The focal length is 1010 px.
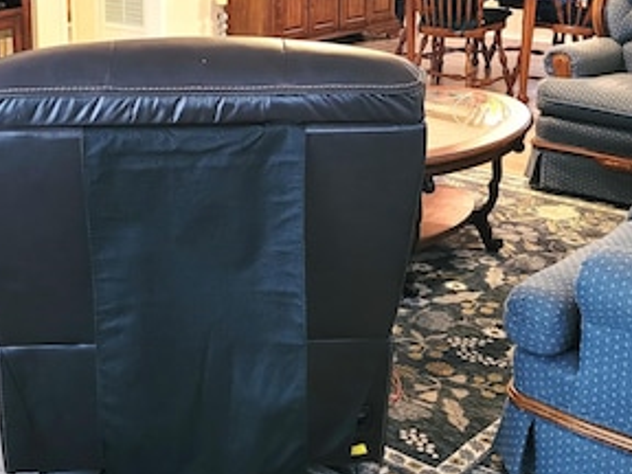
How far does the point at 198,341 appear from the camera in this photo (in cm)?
207

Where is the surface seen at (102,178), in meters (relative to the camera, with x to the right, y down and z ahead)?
(-0.41, -0.11, 1.90)

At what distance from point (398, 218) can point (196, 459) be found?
0.69 metres

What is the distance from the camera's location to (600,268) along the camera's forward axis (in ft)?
7.62

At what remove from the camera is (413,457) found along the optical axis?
256cm

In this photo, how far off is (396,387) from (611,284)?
0.78 metres

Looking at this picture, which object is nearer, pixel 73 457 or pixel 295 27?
pixel 73 457

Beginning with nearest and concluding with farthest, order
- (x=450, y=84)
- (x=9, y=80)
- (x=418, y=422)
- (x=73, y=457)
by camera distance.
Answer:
(x=9, y=80) → (x=73, y=457) → (x=418, y=422) → (x=450, y=84)

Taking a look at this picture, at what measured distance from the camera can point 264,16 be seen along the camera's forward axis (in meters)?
7.20

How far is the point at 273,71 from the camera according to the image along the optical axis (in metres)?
1.89

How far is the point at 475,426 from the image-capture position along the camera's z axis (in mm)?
2717

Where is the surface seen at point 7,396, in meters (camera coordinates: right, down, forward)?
(-0.66, 0.34, 2.16)

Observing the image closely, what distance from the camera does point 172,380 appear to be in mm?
2107

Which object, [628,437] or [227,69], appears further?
[628,437]

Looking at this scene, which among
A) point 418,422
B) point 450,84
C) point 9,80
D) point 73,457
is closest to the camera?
point 9,80

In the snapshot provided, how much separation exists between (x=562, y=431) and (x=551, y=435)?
31 mm

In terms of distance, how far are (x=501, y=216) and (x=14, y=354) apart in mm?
2608

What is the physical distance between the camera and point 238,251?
1998 millimetres

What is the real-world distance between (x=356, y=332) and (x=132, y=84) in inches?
27.3

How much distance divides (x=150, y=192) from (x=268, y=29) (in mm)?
5489

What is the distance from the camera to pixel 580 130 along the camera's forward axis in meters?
4.46

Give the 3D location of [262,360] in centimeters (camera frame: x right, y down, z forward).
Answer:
(-11, 25, 210)

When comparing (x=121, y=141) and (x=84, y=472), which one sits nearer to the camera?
(x=121, y=141)
